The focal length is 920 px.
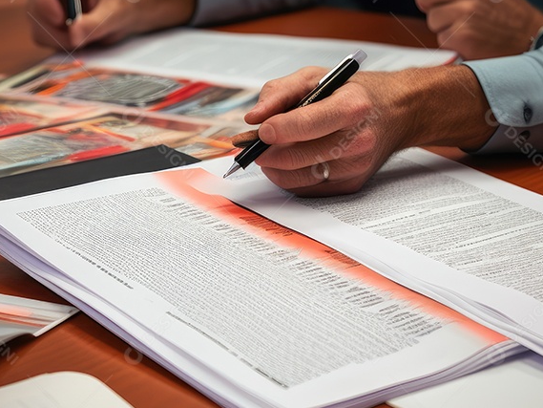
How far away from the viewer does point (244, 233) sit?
73 centimetres

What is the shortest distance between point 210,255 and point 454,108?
350mm

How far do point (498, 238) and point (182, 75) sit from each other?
56 cm

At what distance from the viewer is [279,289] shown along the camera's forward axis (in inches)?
25.2

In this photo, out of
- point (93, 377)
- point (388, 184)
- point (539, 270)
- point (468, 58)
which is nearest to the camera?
point (93, 377)

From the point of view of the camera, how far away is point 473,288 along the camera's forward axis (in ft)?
2.12

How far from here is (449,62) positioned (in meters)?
1.20

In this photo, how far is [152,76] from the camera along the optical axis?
1177mm

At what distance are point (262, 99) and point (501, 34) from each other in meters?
0.51

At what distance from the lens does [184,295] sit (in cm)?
62

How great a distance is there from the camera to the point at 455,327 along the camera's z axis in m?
0.61

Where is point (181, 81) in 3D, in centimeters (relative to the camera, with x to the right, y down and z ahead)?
(-11, -15, 115)

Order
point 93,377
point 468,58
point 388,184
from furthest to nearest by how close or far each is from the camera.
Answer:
point 468,58
point 388,184
point 93,377

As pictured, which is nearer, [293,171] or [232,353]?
[232,353]

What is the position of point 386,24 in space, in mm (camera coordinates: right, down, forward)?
(184, -289, 1491)

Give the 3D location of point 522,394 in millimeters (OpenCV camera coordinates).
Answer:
(153, 116, 557)

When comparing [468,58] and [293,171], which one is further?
[468,58]

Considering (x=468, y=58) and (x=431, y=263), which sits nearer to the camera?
(x=431, y=263)

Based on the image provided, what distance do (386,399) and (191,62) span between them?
0.78m

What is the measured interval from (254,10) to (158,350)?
103 cm

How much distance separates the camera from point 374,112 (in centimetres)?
82

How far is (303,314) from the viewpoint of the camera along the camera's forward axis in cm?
61

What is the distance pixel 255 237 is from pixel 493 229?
20 centimetres
